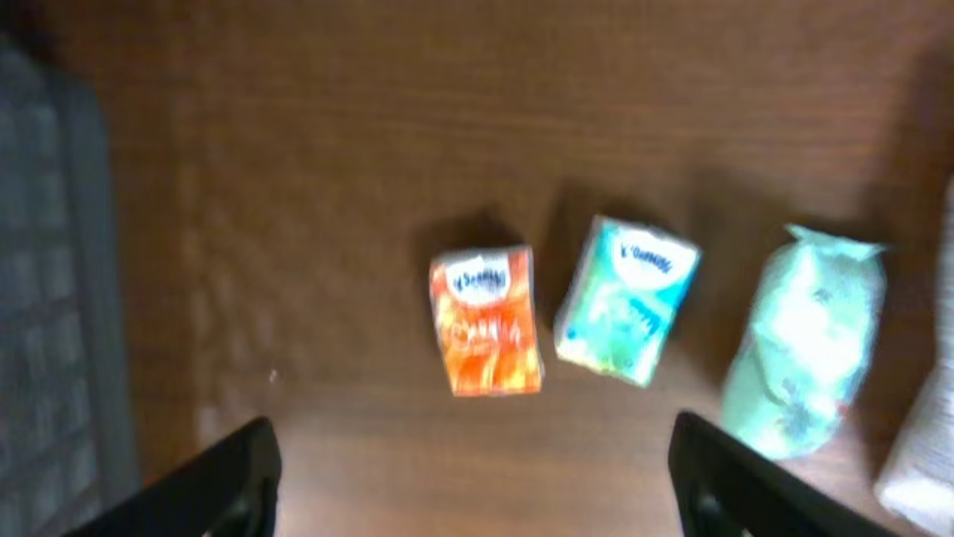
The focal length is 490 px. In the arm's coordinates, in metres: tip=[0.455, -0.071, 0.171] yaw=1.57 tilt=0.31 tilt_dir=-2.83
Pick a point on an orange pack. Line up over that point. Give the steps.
Orange pack: pixel (482, 278)
Going straight down, the gripper lands at: (507, 287)
Offset right in the image: about -0.013 m
Offset up in the image: about 0.004 m
Image right, in the arm's axes = (cos(yaw), sin(yaw)) = (cos(1.57), sin(1.57)) = (0.001, 1.000)
Image up, in the arm's axes = (-sin(yaw), cos(yaw)) = (-1.000, 0.001)
Move = offset right * image right + offset up * image up = -0.013 * (0.001, 1.000) + 0.004 * (-1.000, 0.001) = (-0.004, -0.013) m
New position = tip + move = (0.455, -0.071) + (-0.004, -0.013) = (0.451, -0.084) m
Length of the move = sqrt((-0.004)^2 + (-0.013)^2) = 0.014 m
Lined up already (within 0.02 m)? 0.014 < 0.02, so yes
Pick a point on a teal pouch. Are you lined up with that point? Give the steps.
Teal pouch: pixel (637, 263)
Going straight down, the gripper lands at: (507, 287)
Offset right in the image: about 0.064 m
Offset up in the image: about 0.015 m
Image right, in the arm's axes = (cos(yaw), sin(yaw)) = (cos(1.57), sin(1.57)) = (0.001, 1.000)
Image up, in the arm's axes = (-sin(yaw), cos(yaw)) = (-1.000, 0.001)
Move = offset right * image right + offset up * image up = 0.064 * (0.001, 1.000) + 0.015 * (-1.000, 0.001) = (-0.015, 0.064) m
New position = tip + move = (0.455, -0.071) + (-0.015, 0.064) = (0.440, -0.007) m
Length of the move = sqrt((-0.015)^2 + 0.064^2) = 0.066 m
Lined up (within 0.02 m)? 0.066 >= 0.02, so no
